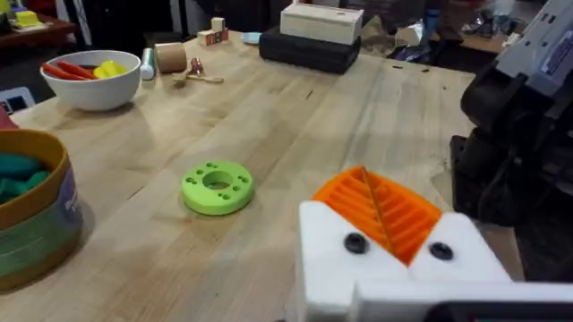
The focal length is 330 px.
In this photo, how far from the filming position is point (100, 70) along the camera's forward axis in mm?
572

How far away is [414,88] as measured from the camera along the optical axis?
748 millimetres

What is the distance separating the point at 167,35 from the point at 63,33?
1109mm

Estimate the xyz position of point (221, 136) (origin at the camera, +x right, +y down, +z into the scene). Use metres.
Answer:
(-0.102, -0.046, 0.532)

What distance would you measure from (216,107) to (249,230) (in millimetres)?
311

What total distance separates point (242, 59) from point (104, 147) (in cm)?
45.2

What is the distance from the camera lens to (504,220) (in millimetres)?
403

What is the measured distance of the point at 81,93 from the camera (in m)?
0.511

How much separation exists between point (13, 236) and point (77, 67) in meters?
0.403

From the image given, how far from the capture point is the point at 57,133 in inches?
19.95

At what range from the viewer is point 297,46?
78.7 centimetres

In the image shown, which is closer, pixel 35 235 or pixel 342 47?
pixel 35 235

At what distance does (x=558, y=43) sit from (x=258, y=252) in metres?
0.372

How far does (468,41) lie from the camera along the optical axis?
148.3cm

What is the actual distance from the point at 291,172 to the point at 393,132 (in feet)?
0.734

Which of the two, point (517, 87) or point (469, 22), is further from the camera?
point (469, 22)

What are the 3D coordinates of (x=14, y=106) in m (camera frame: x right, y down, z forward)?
(-1.010, -0.216, 1.223)

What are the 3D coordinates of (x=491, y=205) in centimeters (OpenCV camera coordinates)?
(25.9, 5.1, 40.7)

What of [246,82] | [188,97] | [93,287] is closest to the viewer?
[93,287]

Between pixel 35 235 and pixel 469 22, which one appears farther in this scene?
pixel 469 22

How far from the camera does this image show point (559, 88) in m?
0.351

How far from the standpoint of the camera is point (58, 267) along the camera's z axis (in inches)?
12.53

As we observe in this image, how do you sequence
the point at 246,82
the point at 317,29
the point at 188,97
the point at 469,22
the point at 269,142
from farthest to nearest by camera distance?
the point at 469,22 > the point at 317,29 > the point at 246,82 > the point at 188,97 > the point at 269,142
